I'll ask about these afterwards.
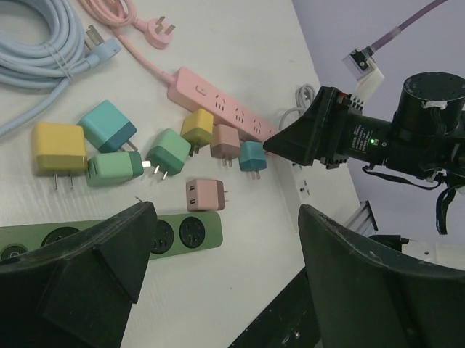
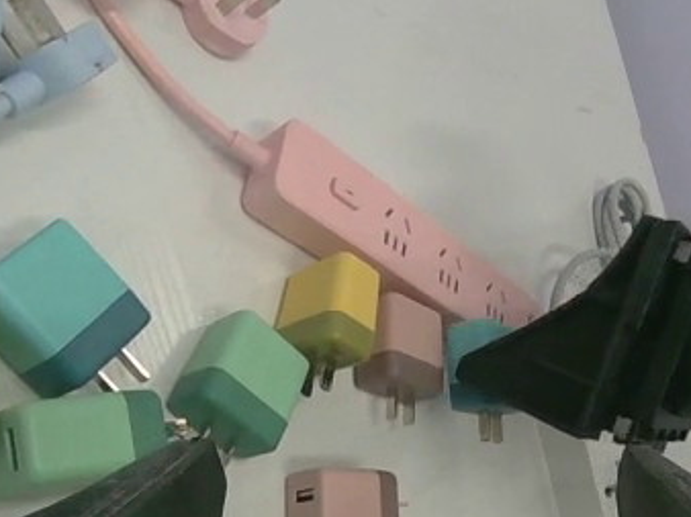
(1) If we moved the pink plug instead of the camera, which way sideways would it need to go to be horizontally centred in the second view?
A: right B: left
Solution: A
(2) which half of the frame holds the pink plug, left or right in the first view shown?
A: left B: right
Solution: A
